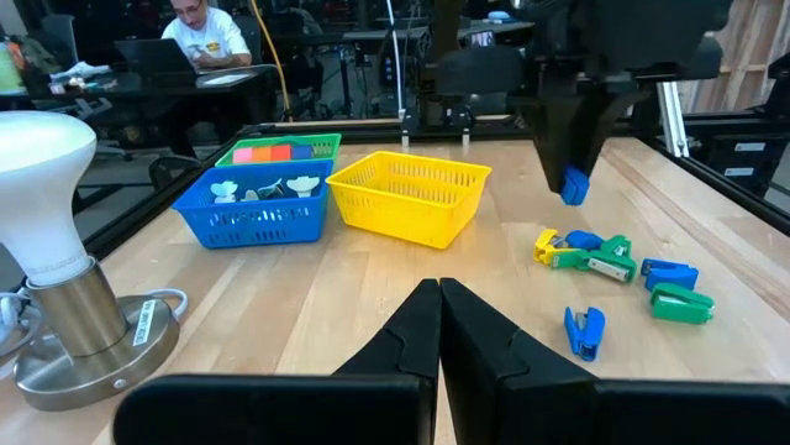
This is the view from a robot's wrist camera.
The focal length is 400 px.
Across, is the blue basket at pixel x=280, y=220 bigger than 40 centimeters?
no
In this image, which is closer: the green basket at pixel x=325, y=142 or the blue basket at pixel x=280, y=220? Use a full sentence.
When the green basket at pixel x=325, y=142 and the blue basket at pixel x=280, y=220 are compared by distance to the camera, the closer is the blue basket.
